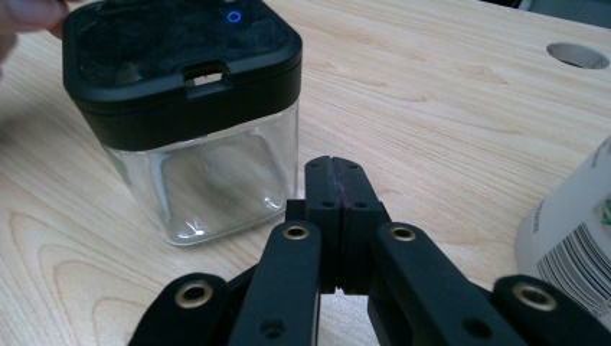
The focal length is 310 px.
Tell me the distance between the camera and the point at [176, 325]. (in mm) 51
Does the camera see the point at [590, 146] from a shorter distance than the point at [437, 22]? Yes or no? Yes
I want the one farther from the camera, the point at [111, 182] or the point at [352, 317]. point at [111, 182]
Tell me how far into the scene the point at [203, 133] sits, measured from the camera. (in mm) 104
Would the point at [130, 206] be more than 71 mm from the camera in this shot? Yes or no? Yes
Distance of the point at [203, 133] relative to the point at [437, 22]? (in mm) 319
